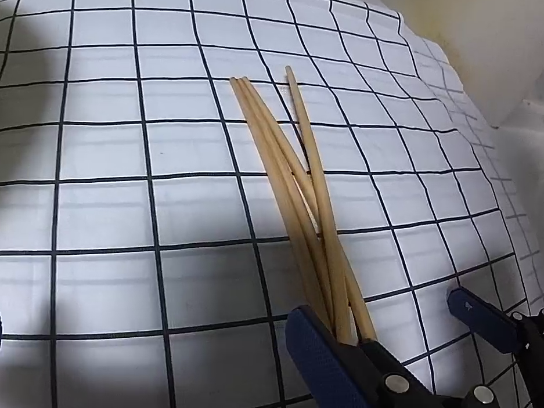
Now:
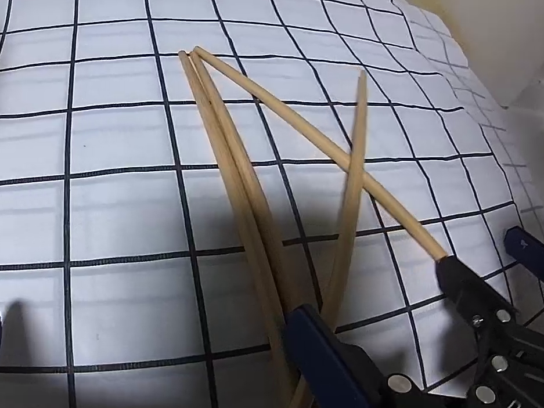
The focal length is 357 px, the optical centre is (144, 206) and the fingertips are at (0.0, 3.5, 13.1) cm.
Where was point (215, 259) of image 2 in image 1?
[270, 245]
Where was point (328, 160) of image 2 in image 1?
[348, 171]
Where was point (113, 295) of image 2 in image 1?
[194, 273]
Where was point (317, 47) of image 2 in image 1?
[337, 76]
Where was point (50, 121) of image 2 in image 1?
[127, 130]
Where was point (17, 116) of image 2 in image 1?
[97, 124]
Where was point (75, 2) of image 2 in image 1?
[132, 23]
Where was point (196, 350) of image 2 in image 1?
[260, 314]
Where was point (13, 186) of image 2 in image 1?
[103, 184]
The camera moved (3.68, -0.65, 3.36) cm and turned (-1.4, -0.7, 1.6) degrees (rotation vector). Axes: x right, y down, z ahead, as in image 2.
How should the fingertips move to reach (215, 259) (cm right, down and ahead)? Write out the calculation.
Match in image 1: (270, 245)
Lens distortion: too large to triangulate
Estimated depth ≈ 13.1 cm
Right of the camera = (x - centre x) · depth / focal length = (215 - 144) · 13.1 / 357 = 2.6 cm
Down from the camera = (y - centre y) · depth / focal length = (259 - 206) · 13.1 / 357 = 1.9 cm
Offset = (right, down, depth) - fingertips = (2.6, 1.9, 13.1) - (0.0, 3.5, 13.1) = (2.6, -1.6, 0.0) cm
Between the fingers? maybe
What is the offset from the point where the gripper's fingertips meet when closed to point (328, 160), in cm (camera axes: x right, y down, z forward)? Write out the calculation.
Match in image 1: (348, 171)
Lens distortion: too large to triangulate
Estimated depth ≈ 15.6 cm
Right of the camera ≈ 9.0 cm
Down from the camera ≈ -2.3 cm
Offset = (right, down, depth) - fingertips = (9.0, -2.3, 15.6) - (0.0, 3.5, 13.1) = (9.0, -5.8, 2.5) cm
Between the fingers? no
